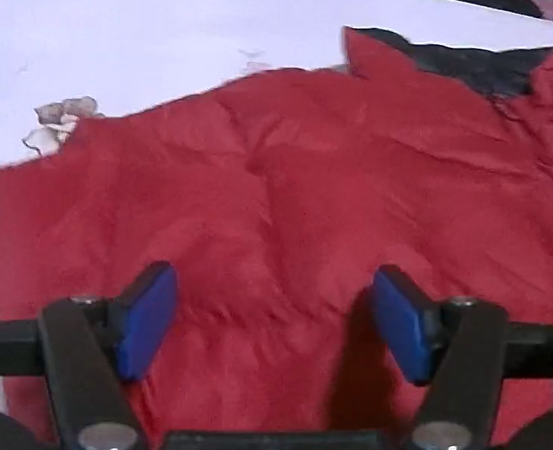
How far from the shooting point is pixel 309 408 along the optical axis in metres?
0.149

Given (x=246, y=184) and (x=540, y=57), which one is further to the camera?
(x=540, y=57)

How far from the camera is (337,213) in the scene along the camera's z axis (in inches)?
8.42

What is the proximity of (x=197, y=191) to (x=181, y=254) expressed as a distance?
0.031 meters

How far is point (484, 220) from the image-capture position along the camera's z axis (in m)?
0.226

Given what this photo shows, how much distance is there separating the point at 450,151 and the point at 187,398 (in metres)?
0.183

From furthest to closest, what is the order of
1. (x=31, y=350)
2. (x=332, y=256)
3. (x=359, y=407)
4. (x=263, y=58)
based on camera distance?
(x=263, y=58) > (x=332, y=256) > (x=359, y=407) > (x=31, y=350)

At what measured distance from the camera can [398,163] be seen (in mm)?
248

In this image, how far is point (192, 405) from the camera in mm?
147

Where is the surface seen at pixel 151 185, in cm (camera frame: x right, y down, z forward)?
(-4.9, -1.5, 21.9)

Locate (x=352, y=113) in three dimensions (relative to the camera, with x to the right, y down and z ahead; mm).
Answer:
(38, -55, 278)

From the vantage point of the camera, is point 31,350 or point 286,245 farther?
point 286,245

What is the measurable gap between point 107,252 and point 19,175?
60 millimetres

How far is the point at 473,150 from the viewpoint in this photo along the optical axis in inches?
10.74

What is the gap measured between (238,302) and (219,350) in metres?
0.020

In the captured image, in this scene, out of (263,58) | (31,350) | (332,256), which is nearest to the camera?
(31,350)

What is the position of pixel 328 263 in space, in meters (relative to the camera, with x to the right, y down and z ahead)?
(0.018, 0.013, 0.195)

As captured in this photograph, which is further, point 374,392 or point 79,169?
point 79,169

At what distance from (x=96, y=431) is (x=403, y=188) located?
0.187m

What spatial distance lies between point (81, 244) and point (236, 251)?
5.6 centimetres

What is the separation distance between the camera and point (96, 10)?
1.205ft

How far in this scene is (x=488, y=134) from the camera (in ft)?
0.945

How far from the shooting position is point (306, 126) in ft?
0.851
